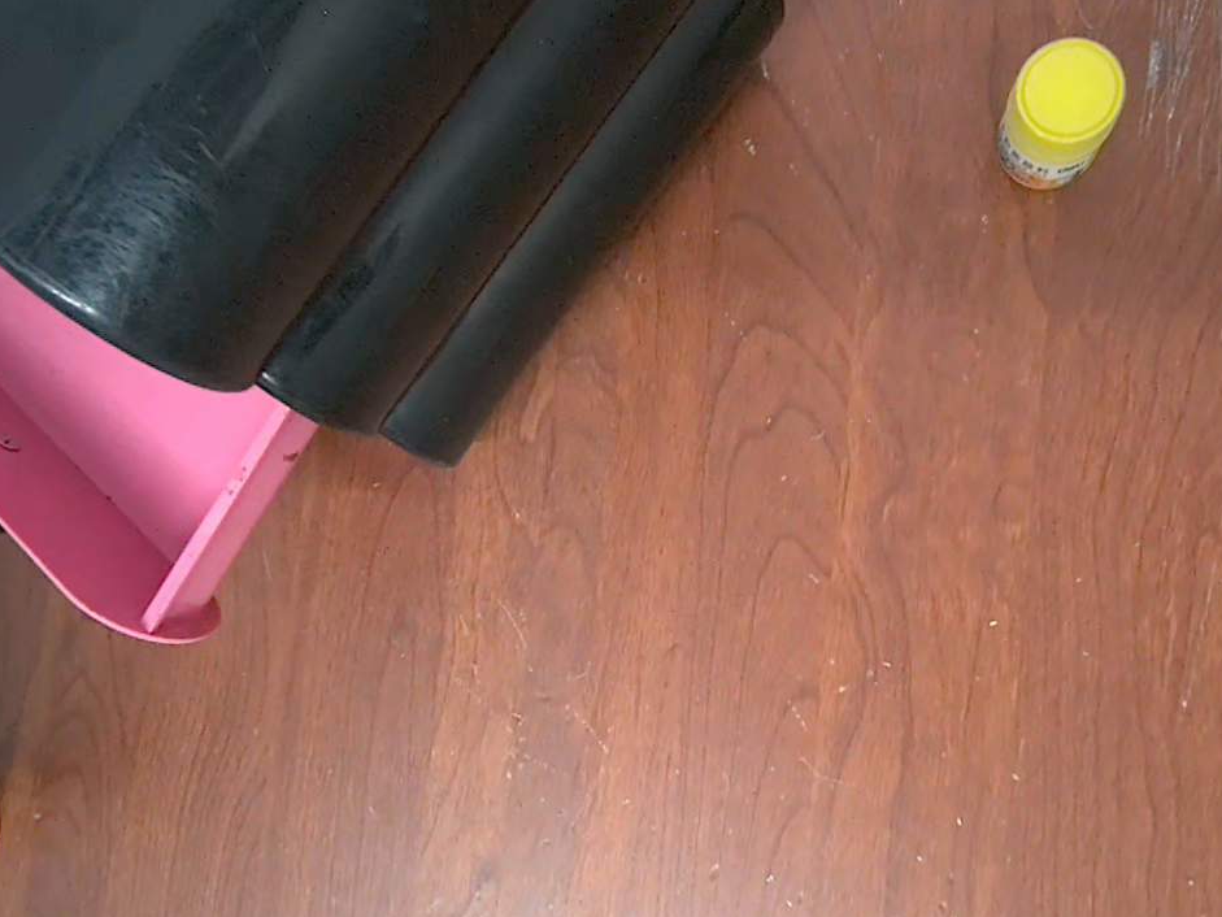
(1) From this vantage point, how far off is the paint can @ column 1070, row 85?
A: 27.6 cm
B: 49.0 cm
C: 15.6 cm
D: 87.0 cm
Solution: A
(2) open gripper how much for the paint can @ column 1070, row 85?
A: 3.2 cm
B: 1.5 cm
C: 7.1 cm
Solution: A
